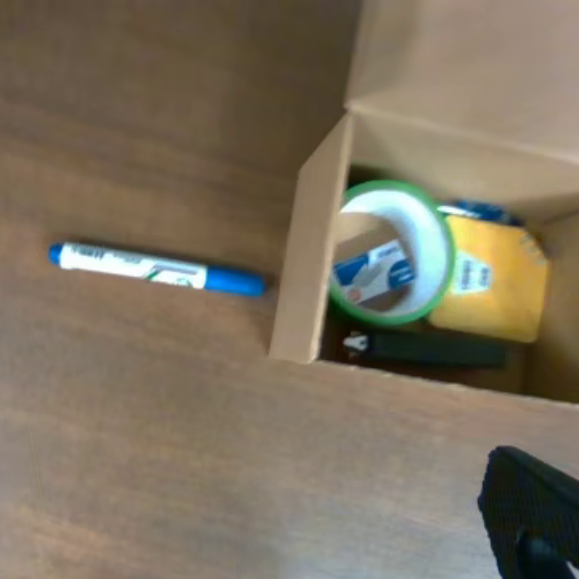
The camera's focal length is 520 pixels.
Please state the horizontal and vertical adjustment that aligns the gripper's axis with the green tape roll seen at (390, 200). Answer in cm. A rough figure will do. The in-plane displacement from the gripper axis to the green tape roll seen at (390, 200) amounts to 10 cm to the right and 2 cm down.
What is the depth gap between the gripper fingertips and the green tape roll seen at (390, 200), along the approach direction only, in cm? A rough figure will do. 25 cm forward.
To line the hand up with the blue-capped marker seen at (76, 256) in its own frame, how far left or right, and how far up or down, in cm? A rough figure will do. The sideways and vertical offset from the gripper's axis to the blue-capped marker seen at (76, 256) is 10 cm to the left and 5 cm down.
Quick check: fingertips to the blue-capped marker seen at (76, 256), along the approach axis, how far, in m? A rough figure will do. I'd say 0.24 m.
